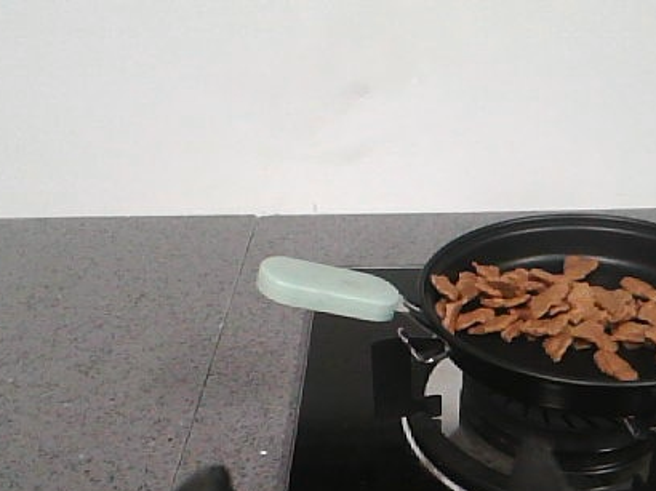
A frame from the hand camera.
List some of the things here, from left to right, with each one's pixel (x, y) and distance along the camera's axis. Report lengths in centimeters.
- brown food piece: [444, 285]; 40.6 cm
- brown food piece: [463, 320]; 39.9 cm
- brown food piece: [500, 322]; 39.3 cm
- brown food piece: [556, 346]; 37.5 cm
- brown food piece: [556, 293]; 39.6 cm
- brown food piece: [575, 267]; 44.5 cm
- brown food piece: [592, 331]; 37.6 cm
- brown food piece: [608, 362]; 36.5 cm
- brown food piece: [620, 304]; 39.3 cm
- brown food piece: [626, 331]; 37.8 cm

